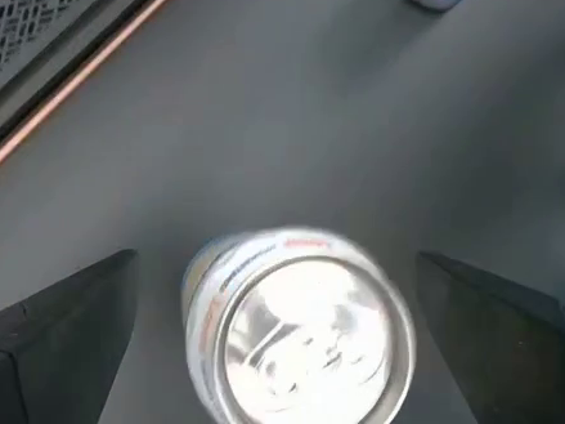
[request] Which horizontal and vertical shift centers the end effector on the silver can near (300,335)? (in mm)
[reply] right: 4, then down: 16
